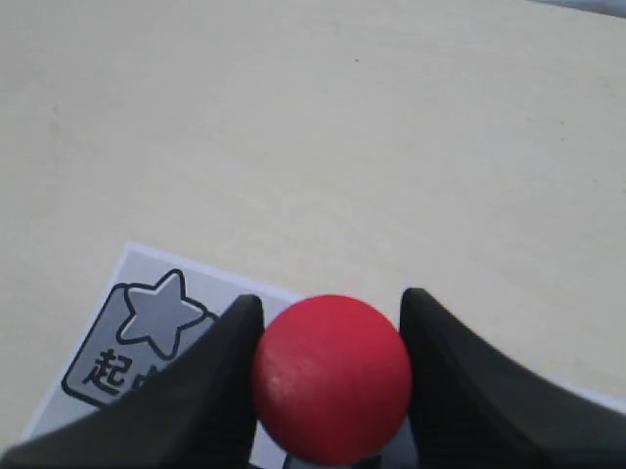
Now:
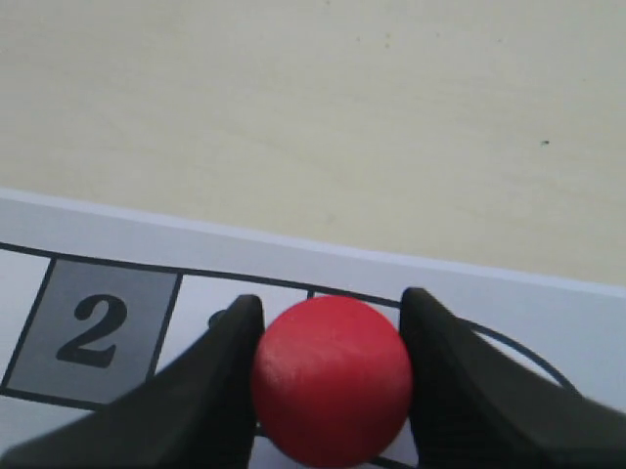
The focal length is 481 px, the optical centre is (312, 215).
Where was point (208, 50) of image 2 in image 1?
[450, 175]
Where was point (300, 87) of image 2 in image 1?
[542, 224]
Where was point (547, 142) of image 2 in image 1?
out of view
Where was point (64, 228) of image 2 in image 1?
hidden
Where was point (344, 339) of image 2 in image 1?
moved
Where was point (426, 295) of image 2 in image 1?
on the gripper
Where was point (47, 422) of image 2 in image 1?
out of view
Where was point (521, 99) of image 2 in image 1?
out of view
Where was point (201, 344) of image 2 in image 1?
on the gripper
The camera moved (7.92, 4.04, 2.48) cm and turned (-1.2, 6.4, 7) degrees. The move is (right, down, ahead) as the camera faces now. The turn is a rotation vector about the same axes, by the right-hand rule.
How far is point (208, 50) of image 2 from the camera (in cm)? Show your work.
Same point in image 1: (450, 175)
Lens distortion: small
Corrected for the turn = (450, 175) rotated by (1.2, -6.4, -7) degrees = (387, 153)
Shift in x = 387 - 208 = 179 px
Pixels from centre = 387 - 312 = 75 px
Depth = (focal length × move right - pixels from centre × move ahead) / shift = (481 × 7.92 - 75 × 2.48) / 179 = (3809.52 - 186) / 179 = 3623.52 / 179 = 20.2 cm
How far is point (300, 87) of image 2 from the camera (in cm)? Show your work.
Same point in image 1: (542, 224)
Lens distortion: small
Corrected for the turn = (542, 224) rotated by (1.2, -6.4, -7) degrees = (478, 190)
Shift in x = 478 - 300 = 178 px
Pixels from centre = 478 - 312 = 166 px
Depth = (focal length × move right - pixels from centre × move ahead) / shift = (481 × 7.92 - 166 × 2.48) / 178 = (3809.52 - 411.68) / 178 = 3397.84 / 178 = 19.1 cm
